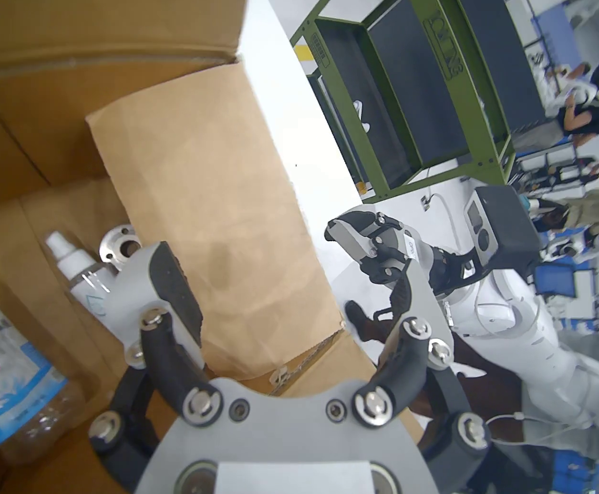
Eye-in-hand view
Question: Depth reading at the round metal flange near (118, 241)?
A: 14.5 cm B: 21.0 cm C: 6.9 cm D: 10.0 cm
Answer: B: 21.0 cm

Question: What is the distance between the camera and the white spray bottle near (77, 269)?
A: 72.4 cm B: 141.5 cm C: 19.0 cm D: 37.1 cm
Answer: C: 19.0 cm

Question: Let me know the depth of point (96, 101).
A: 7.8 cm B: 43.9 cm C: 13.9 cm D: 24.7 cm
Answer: C: 13.9 cm

